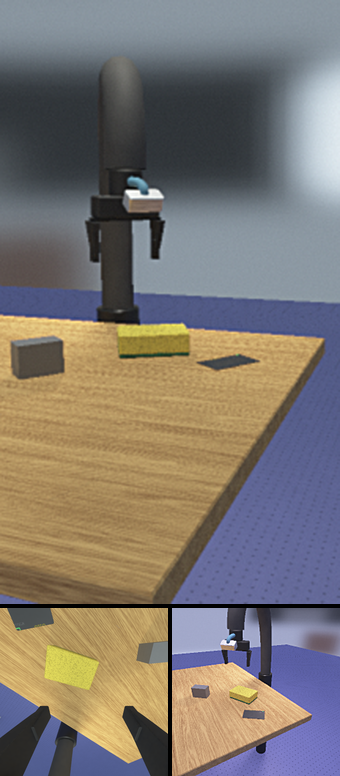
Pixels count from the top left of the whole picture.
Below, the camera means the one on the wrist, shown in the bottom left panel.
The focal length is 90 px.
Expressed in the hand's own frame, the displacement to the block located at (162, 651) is 15.1 centimeters to the right, 6.7 centimeters up and 10.2 centimeters forward.
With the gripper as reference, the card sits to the left.
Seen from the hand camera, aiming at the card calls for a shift up.
